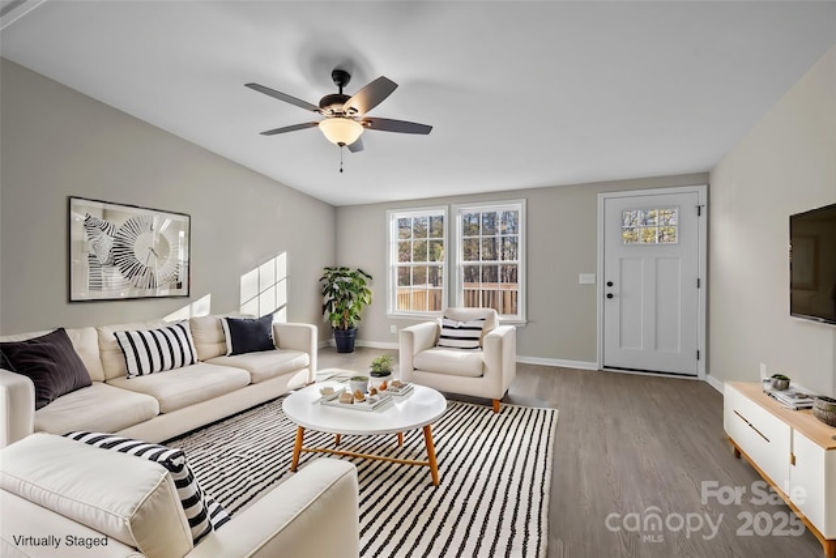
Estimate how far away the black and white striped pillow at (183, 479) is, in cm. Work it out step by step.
Edge pixels: (70, 432), (201, 539)
True size ≈ 38.9 cm
Apparent size = √((201 − 70)² + (539 − 432)²) = 169 px
Focal length ≈ 400 px
Depth = focal length × true size ÷ apparent size = 400 × 38.9 ÷ 169 = 92.1 cm
